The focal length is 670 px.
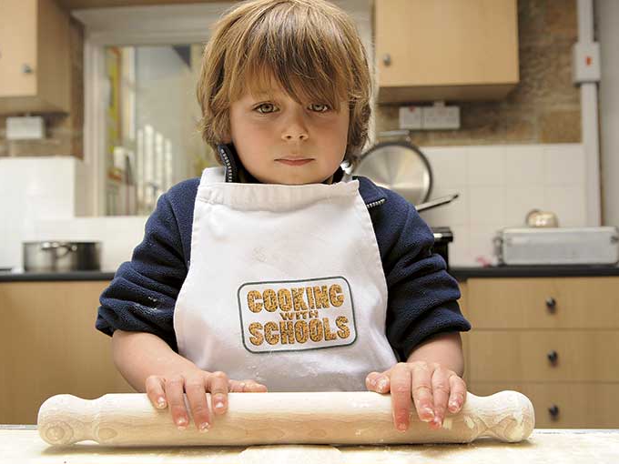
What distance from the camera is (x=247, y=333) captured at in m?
0.76

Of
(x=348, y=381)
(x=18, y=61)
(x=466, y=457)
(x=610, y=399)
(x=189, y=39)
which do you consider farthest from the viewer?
(x=189, y=39)

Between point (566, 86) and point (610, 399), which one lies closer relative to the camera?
point (610, 399)

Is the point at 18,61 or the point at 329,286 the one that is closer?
the point at 329,286

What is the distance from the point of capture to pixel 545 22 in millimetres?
2894

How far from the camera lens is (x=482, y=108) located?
2.91m

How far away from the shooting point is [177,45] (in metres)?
3.22

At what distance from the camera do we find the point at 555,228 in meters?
2.42

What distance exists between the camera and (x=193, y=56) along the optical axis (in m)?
3.25

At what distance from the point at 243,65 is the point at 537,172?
2364mm

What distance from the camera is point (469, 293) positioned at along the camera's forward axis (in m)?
2.27

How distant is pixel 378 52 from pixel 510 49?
50 centimetres

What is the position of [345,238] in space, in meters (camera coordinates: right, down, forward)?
(0.04, 0.01, 0.83)

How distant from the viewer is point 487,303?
2267mm

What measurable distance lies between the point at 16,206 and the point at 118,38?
0.92 meters

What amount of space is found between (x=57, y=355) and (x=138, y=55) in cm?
156

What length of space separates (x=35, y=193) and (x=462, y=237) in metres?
1.90

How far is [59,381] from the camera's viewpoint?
2430 mm

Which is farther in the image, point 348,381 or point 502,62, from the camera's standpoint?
point 502,62

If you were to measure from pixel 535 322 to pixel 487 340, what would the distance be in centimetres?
17

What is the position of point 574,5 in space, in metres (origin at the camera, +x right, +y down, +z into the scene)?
(1.14, -0.97, 2.89)

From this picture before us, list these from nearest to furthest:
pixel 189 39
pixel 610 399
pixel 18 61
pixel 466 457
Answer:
1. pixel 466 457
2. pixel 610 399
3. pixel 18 61
4. pixel 189 39

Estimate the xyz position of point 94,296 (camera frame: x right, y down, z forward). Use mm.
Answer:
(-777, 232, 2411)
